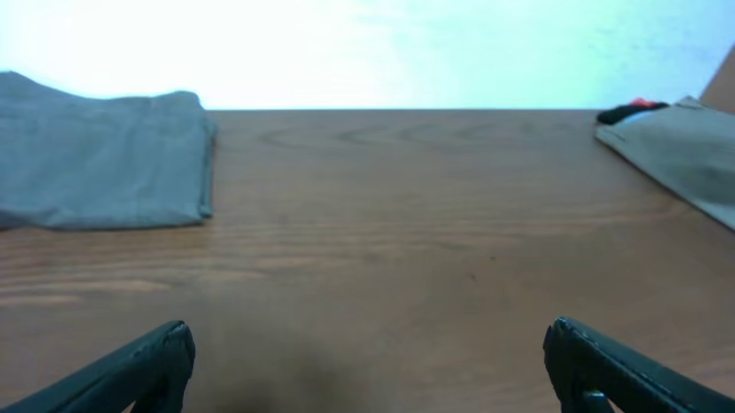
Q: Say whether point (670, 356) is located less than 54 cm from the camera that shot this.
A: Yes
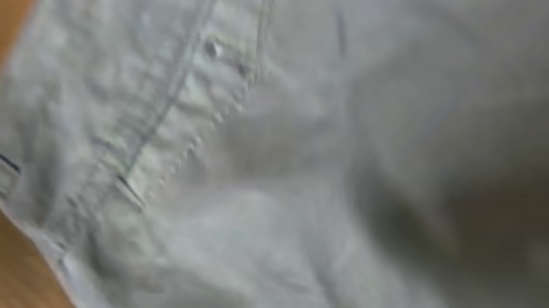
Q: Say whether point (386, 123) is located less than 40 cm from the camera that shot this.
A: Yes
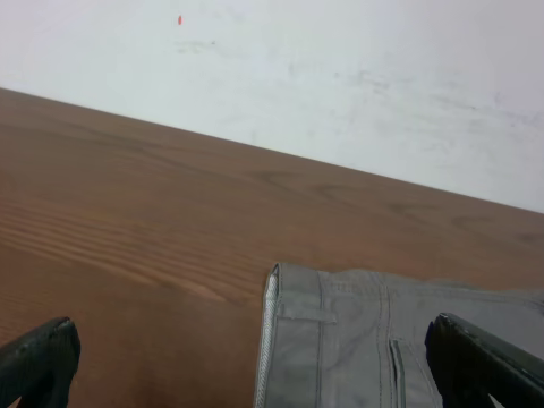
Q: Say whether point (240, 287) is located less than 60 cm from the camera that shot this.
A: Yes
